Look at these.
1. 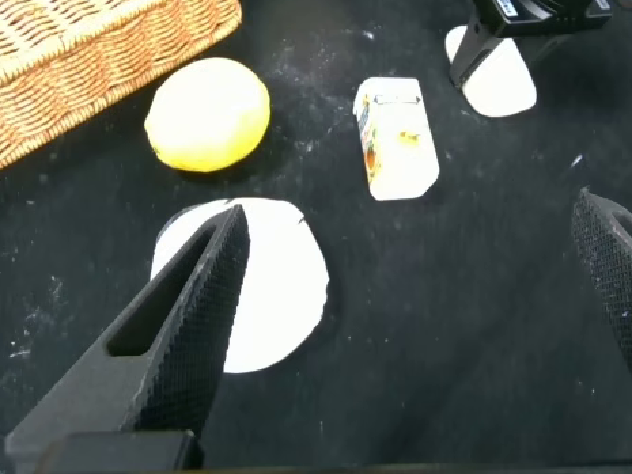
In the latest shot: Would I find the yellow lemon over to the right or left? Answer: left
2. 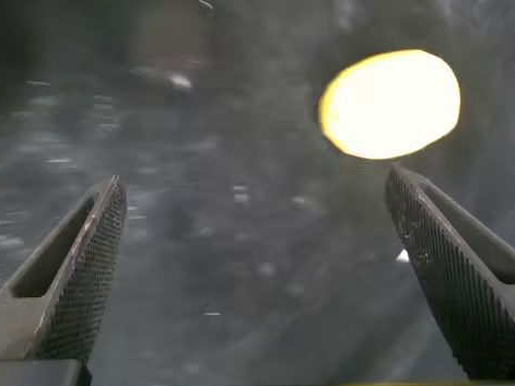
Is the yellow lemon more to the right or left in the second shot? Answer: right
